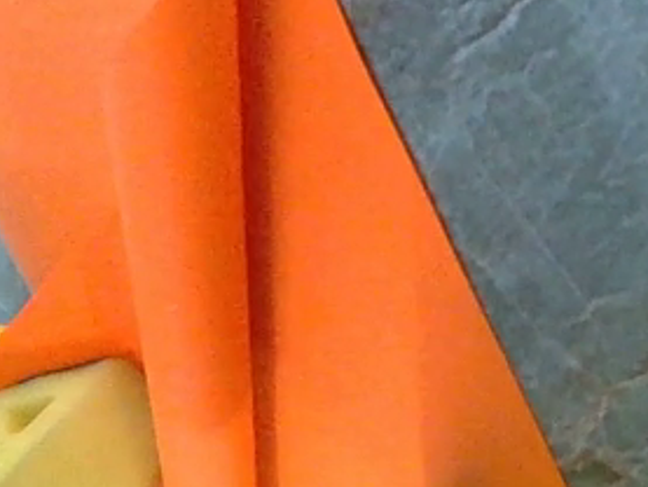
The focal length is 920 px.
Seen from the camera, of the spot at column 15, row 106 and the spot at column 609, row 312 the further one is the spot at column 15, row 106.
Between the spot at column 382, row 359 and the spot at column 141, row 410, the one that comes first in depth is the spot at column 382, row 359.
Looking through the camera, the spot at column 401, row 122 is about 3.2 inches away.
